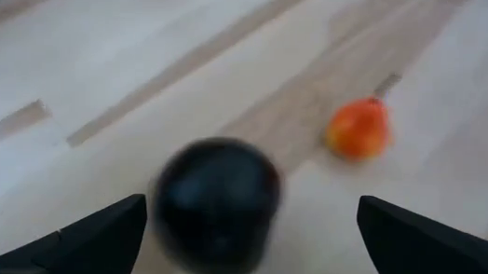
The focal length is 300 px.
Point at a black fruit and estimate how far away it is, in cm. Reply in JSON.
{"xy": [217, 193], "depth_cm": 10.8}
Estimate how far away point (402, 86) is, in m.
0.195
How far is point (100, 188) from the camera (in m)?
0.160
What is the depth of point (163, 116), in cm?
18.1
